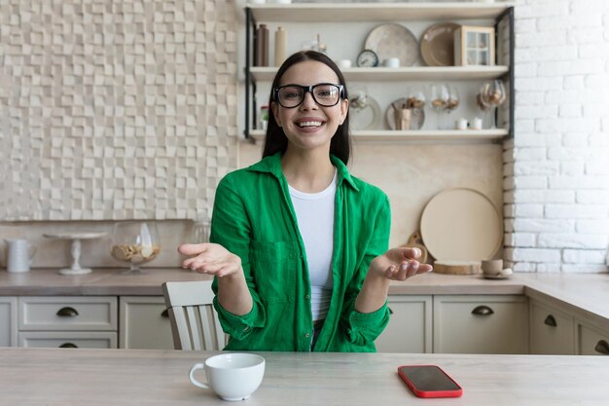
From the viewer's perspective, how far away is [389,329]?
239cm

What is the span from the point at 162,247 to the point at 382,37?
1673 mm

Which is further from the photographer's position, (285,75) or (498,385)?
(285,75)

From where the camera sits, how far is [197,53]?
2957 millimetres

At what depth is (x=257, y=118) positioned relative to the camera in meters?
2.97

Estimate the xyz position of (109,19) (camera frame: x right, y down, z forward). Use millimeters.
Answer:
(-1062, -996, 2953)

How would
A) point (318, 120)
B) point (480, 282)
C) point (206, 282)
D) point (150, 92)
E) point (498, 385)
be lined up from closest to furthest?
point (498, 385)
point (318, 120)
point (206, 282)
point (480, 282)
point (150, 92)

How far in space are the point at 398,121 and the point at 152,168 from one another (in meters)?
1.35

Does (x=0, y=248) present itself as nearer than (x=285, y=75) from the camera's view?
No

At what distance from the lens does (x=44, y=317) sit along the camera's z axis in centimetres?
239

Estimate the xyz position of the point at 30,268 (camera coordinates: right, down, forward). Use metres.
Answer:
(-1.50, 0.36, 2.98)

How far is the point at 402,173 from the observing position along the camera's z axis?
2998 millimetres

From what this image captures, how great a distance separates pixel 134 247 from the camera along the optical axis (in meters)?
2.69

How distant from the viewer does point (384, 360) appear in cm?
117

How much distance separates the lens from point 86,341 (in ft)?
7.88

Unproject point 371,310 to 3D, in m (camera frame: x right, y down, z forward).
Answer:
(0.17, 0.27, 1.38)

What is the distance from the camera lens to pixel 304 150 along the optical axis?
1.53 m

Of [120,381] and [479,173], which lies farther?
[479,173]

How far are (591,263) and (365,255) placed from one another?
1753 mm

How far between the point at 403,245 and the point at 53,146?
6.49 ft

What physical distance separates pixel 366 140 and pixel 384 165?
6.8 inches

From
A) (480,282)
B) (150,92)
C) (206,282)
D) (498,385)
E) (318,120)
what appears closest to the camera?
(498,385)

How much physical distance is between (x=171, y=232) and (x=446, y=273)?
148cm
